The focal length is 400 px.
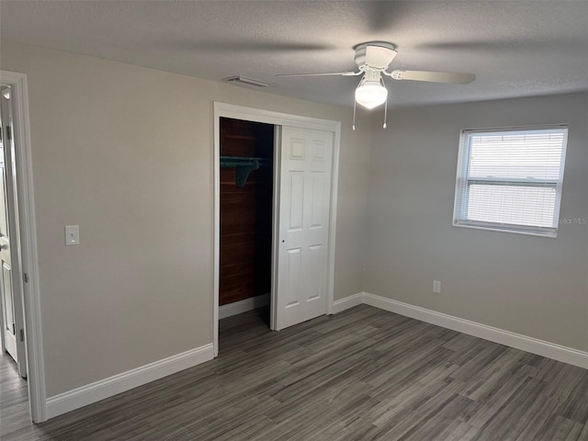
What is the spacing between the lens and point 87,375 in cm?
273

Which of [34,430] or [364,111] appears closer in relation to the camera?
[34,430]

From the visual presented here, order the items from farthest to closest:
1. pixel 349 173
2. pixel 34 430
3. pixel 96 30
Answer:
pixel 349 173 > pixel 34 430 > pixel 96 30

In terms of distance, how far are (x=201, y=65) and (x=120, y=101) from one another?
23.6 inches

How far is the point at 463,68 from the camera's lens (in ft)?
8.36

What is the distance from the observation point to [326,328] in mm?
4195

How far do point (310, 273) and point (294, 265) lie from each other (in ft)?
0.92

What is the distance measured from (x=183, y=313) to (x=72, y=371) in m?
0.86

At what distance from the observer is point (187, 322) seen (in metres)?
3.28

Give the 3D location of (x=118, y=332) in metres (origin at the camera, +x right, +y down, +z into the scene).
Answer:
(-1.26, 0.80, 2.86)

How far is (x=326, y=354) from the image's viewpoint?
362 cm

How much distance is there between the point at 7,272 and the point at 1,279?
0.28 metres

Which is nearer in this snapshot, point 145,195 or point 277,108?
point 145,195

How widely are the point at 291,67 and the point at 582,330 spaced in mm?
3270

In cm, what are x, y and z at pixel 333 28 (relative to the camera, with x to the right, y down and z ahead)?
(19, -90, 187)

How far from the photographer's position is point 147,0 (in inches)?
63.6

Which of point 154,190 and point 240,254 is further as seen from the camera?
point 240,254

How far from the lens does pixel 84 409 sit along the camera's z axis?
2.68 metres

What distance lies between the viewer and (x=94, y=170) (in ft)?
8.62

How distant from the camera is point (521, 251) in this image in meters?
3.73

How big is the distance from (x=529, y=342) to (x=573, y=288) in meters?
0.65

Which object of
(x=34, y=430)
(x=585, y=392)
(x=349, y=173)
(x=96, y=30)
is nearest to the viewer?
(x=96, y=30)

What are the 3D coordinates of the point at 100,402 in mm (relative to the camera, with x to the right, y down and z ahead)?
(-1333, 1257, 2760)
